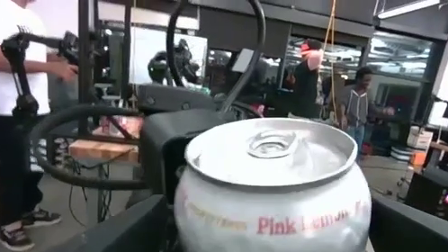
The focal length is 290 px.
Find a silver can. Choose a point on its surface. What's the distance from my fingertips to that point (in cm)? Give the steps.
Where the fingertips would meet: pixel (272, 208), depth ≈ 10.9 cm
Silver can: pixel (273, 206), depth ≈ 7.8 cm
Ahead = object depth - fingertip depth = 7.8 - 10.9 = -3.1 cm
Right of the fingertips ≈ -0.3 cm
Down from the fingertips ≈ -0.6 cm
Distance = sqrt(ahead^2 + right^2 + down^2) = sqrt((-3.1)^2 + (-0.3)^2 + (-0.6)^2) = 3.2 cm
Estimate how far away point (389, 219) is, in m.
0.092
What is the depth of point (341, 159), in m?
0.094
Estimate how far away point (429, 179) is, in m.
3.029
